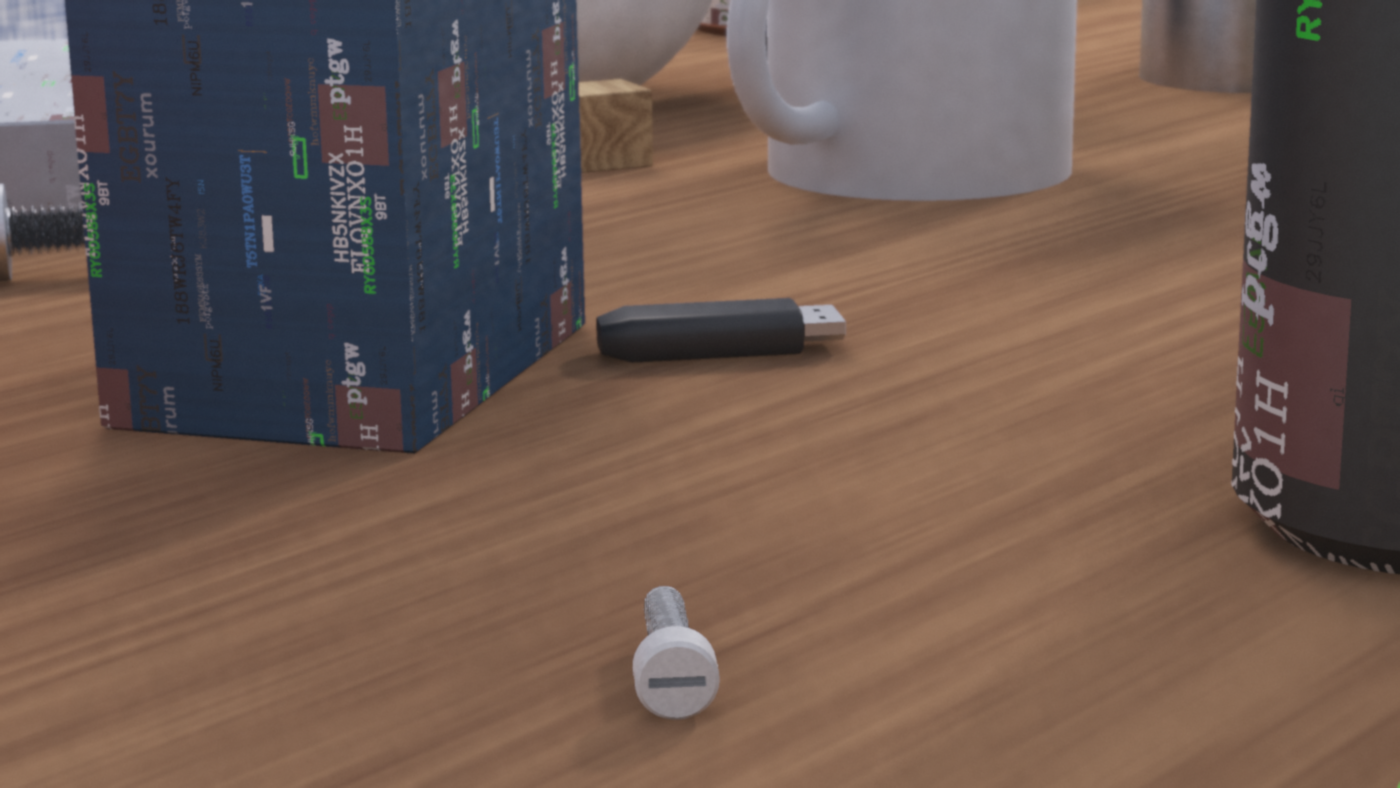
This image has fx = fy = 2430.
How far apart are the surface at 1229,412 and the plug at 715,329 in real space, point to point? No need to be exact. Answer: 0.11 m
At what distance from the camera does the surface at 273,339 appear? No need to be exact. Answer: 0.44 m
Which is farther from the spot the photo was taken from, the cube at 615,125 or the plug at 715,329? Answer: the cube
